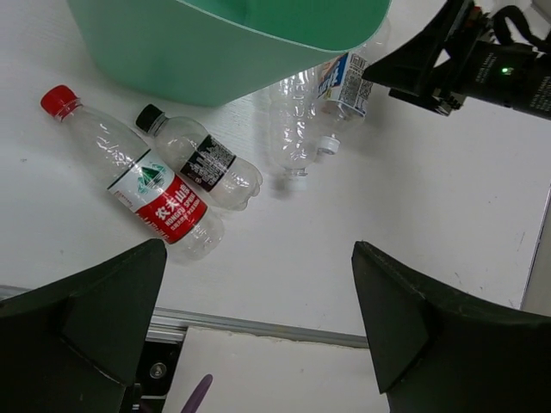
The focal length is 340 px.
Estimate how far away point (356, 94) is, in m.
0.44
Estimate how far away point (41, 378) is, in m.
0.07
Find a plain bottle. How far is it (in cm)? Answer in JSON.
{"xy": [294, 138], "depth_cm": 47.6}
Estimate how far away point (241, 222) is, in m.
0.46
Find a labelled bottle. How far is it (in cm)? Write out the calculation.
Location: (123, 163)
Endpoints: (48, 91), (211, 250)
Span in pixels = √((211 - 48)² + (250 - 91)²) = 228 px
Physical span ≈ 22.6 cm
Depth = focal length · physical span / span in pixels = 340 · 22.6 / 228 = 33.7 cm
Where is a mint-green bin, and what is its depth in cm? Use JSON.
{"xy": [194, 52], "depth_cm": 21.9}
